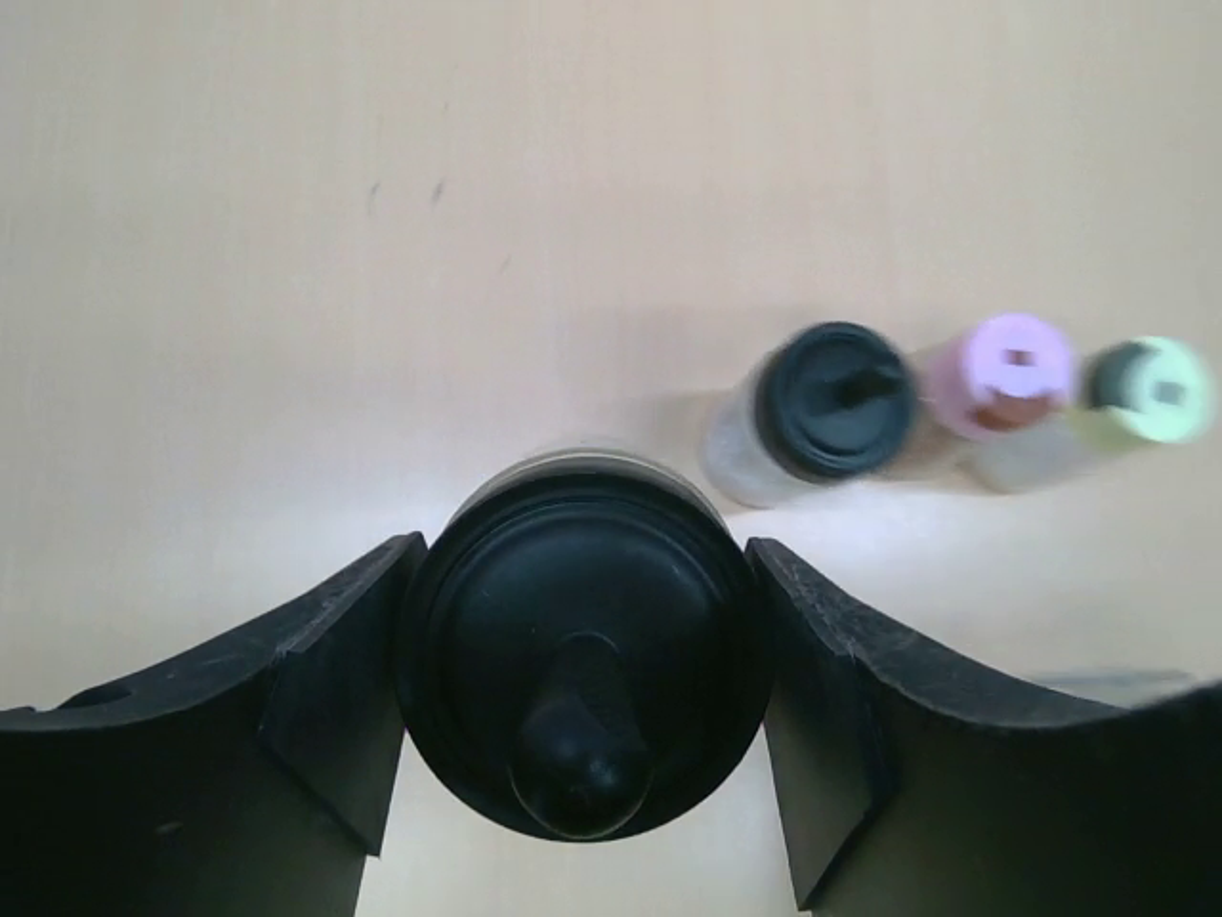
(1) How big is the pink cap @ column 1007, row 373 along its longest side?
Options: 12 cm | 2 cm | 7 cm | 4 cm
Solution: 7 cm
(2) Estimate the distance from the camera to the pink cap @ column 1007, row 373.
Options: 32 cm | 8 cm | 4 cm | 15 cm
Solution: 32 cm
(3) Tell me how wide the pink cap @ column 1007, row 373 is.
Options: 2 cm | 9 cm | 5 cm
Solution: 5 cm
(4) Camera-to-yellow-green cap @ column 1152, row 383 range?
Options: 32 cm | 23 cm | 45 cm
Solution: 32 cm
